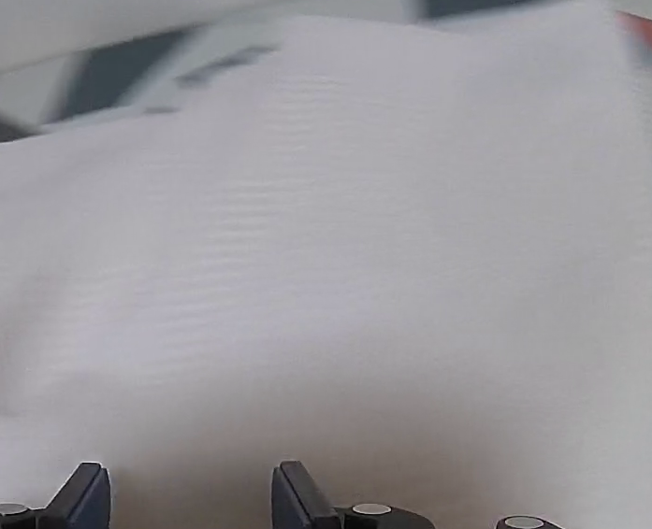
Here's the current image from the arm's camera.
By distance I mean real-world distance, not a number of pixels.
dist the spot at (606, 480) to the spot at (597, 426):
2.1 centimeters
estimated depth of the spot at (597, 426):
23.1 centimeters
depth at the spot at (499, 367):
25.5 centimeters
